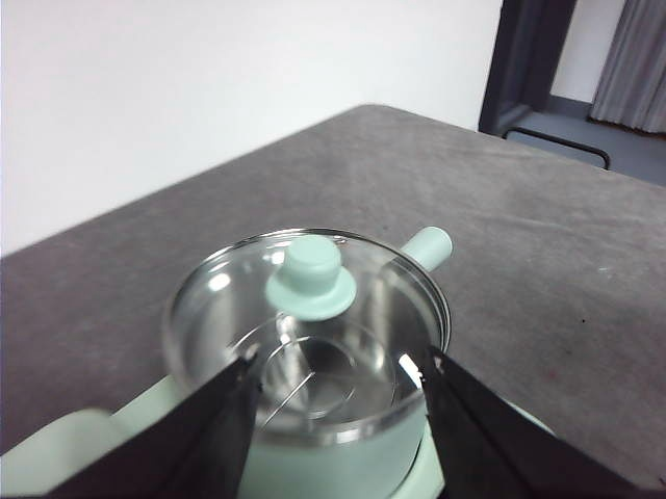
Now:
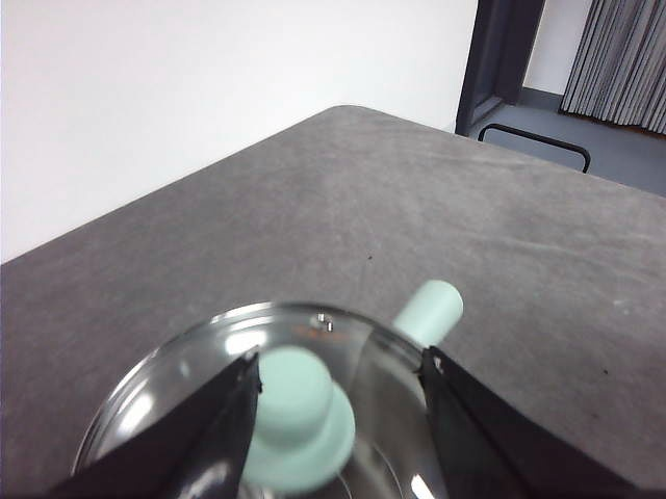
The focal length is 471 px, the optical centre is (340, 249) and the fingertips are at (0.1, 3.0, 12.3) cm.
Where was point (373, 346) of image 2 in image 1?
[376, 262]
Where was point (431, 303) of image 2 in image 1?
[426, 242]
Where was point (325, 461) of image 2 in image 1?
[331, 305]
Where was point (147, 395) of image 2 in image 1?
[225, 274]
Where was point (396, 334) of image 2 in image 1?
[394, 253]
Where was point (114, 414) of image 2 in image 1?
[204, 278]
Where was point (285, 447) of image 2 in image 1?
[304, 293]
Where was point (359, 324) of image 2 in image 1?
[367, 244]
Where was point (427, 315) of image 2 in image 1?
[421, 250]
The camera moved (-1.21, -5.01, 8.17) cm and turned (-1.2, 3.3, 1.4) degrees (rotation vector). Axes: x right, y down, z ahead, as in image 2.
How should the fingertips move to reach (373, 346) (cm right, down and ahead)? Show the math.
In image 1: (376, 262)
Lens distortion: small
Corrected for the turn = (376, 262) rotated by (1.2, -3.3, -1.4) degrees = (349, 252)
Disparity in y = 252 - 346 = -94 px
Pixels from centre = 252 - 249 = 3 px
Depth = (focal length × move down - pixels from centre × move ahead) / disparity = (471 × (-5.01) - 3 × 8.17) / (-94) = (-2359.71 - 24.51) / (-94) = -2384.22 / (-94) = 25.4 cm
Right of the camera = (x - centre x) × depth / focal length = (373 - 340) × 25.4 / 471 = 1.8 cm
Down from the camera = (y - centre y) × depth / focal length = (346 - 249) × 25.4 / 471 = 5.2 cm
From the fingertips = (right, down, depth) - fingertips = (1.8, 5.2, 25.4) - (0.1, 3.0, 12.3) = (1.7, 2.2, 13.1) cm
Would closing now pinch that exact spot? no
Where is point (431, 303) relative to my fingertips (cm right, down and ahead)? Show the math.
In image 1: (426, 242)
Lens distortion: small
Corrected for the turn = (426, 242) rotated by (1.2, -3.3, -1.4) degrees = (398, 230)
Disparity in y = 230 - 303 = -73 px
Pixels from centre = 230 - 249 = -19 px
Depth = (focal length × move down - pixels from centre × move ahead) / disparity = (471 × (-5.01) - (-19) × 8.17) / (-73) = (-2359.71 - (-155.23)) / (-73) = -2204.48 / (-73) = 30.2 cm
Right of the camera = (x - centre x) × depth / focal length = (431 - 340) × 30.2 / 471 = 5.8 cm
Down from the camera = (y - centre y) × depth / focal length = (303 - 249) × 30.2 / 471 = 3.5 cm
From the fingertips = (right, down, depth) - fingertips = (5.8, 3.5, 30.2) - (0.1, 3.0, 12.3) = (5.7, 0.5, 17.9) cm
Would closing now pinch that exact spot? no
